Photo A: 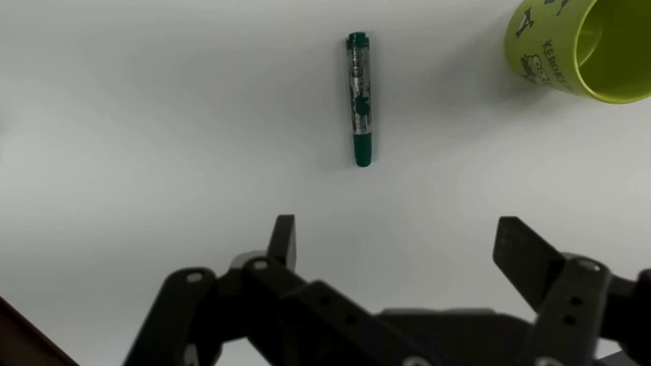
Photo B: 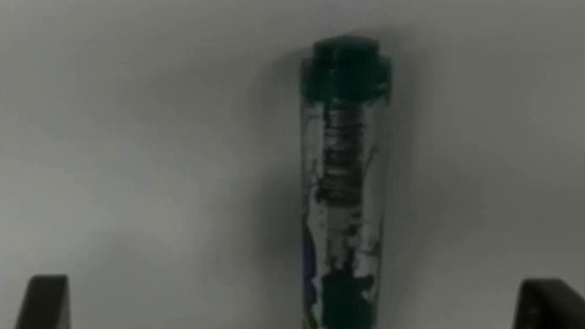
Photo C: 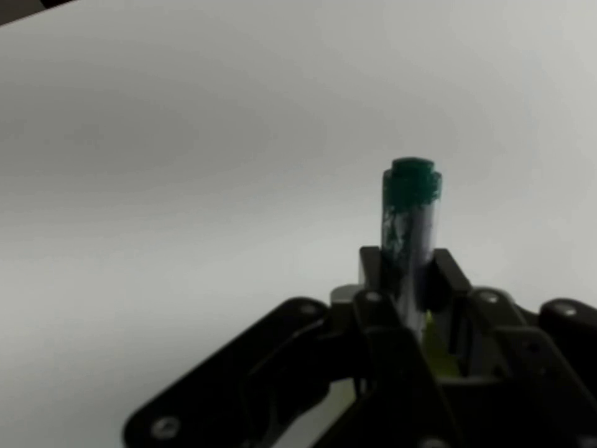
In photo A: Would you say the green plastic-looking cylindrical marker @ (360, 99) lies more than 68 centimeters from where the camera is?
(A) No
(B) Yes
(A)
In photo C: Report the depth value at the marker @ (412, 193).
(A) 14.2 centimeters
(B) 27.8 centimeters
(A)
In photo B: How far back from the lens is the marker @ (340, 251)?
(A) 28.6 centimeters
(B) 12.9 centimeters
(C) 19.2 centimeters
(C)
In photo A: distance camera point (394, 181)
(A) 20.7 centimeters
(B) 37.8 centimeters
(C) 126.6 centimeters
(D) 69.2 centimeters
(B)
